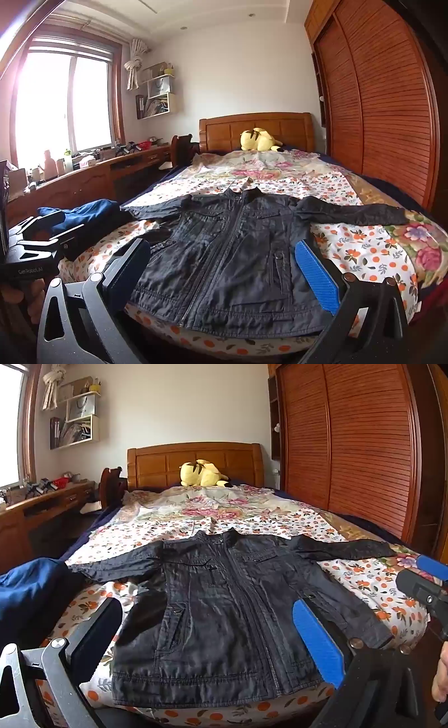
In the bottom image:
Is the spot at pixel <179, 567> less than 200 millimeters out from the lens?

No.

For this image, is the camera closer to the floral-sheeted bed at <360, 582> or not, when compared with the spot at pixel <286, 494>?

Yes.

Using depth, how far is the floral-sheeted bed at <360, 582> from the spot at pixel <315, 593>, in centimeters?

It comes to 18.0 centimeters.

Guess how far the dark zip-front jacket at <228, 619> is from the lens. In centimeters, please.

34.1 centimeters, roughly.

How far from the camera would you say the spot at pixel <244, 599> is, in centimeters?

Approximately 41.5 centimeters.

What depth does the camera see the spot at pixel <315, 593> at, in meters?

It's about 0.430 meters away.

